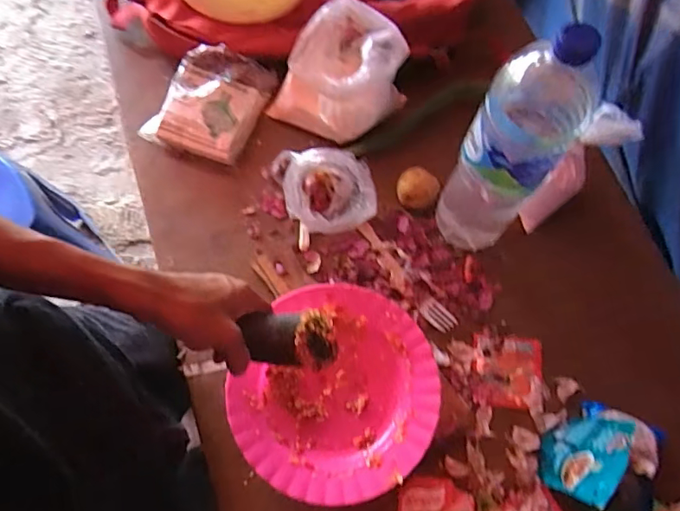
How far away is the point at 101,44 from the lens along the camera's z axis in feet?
5.405

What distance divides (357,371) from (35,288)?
1.104ft

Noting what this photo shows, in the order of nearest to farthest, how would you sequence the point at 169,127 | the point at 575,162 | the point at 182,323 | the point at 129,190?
1. the point at 182,323
2. the point at 575,162
3. the point at 169,127
4. the point at 129,190

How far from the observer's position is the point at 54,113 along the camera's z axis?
5.182 feet

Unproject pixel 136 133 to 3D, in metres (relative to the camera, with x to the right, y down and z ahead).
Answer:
(-0.270, -0.161, 0.691)

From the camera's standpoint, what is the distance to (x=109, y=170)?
1.508m

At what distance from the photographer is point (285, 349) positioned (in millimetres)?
456

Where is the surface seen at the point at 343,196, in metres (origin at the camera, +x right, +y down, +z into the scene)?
(0.005, -0.075, 0.656)

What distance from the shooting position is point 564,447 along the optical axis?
54.5 cm

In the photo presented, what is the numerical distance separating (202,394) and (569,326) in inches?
17.63

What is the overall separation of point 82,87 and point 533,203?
1477 mm

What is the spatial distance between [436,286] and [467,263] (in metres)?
0.050

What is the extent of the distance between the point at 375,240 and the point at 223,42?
326 millimetres

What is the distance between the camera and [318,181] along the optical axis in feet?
2.151

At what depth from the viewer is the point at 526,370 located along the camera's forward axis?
60.4cm

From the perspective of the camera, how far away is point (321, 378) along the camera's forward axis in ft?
1.905

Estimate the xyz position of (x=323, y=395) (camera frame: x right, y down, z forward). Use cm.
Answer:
(-1.8, 15.3, 56.9)

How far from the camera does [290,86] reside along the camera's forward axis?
689 millimetres

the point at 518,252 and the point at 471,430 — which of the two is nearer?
the point at 471,430

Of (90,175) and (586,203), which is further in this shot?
(90,175)

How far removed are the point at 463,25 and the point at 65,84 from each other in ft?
4.486

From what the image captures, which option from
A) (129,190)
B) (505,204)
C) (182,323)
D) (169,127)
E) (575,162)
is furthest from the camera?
(129,190)

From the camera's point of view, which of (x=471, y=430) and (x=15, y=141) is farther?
(x=15, y=141)
